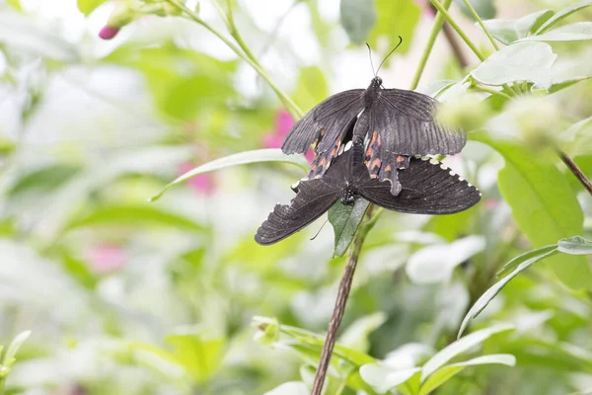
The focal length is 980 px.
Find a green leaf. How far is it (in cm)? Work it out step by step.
Position in the image: (234, 162)
Endpoints: (149, 199), (301, 156)
Span in pixels = √((301 - 149)² + (199 - 156)²) = 158 px
Physical span ≈ 6.6 cm
Depth = focal length × physical span / span in pixels = 980 × 6.6 / 158 = 40.9 cm
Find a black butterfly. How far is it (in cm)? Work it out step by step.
Position in the image: (359, 184)
Endpoints: (257, 231), (476, 188)
Span in pixels = √((476 - 257)² + (231 - 188)²) = 223 px
Physical span ≈ 8.2 cm
Depth = focal length × physical span / span in pixels = 980 × 8.2 / 223 = 36.0 cm
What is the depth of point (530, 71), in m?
0.325
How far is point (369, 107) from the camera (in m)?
0.379
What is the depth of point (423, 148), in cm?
35.3
